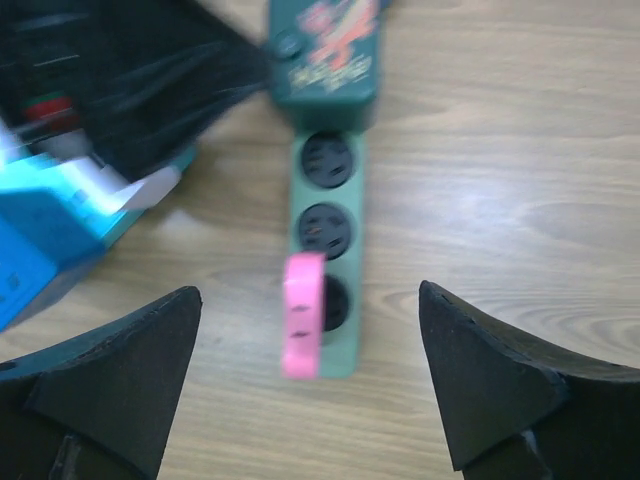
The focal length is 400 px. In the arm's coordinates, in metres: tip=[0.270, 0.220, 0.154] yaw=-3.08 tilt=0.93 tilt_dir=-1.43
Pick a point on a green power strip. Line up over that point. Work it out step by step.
Green power strip: pixel (323, 40)
Going straight down, the gripper lands at: (322, 286)
Offset right in the image ≈ 0.004 m
Offset up in the image ≈ 0.118 m
Image right, in the arm's axes = (cos(yaw), sin(yaw)) = (cos(-3.08), sin(-3.08)) = (-0.998, -0.062)
Image up, in the arm's axes = (-sin(yaw), cos(yaw)) = (0.062, -0.998)
Move = offset right × image right + offset up × image up = 0.004 × (-0.998, -0.062) + 0.118 × (0.062, -0.998) = (0.003, -0.118) m
Target = tip + move = (0.270, 0.220) + (0.003, -0.118) = (0.273, 0.102) m
Length of the move = √(0.003² + (-0.118)²) = 0.118 m
Lined up before the move (within 0.02 m)? 0.118 ≥ 0.02, so no
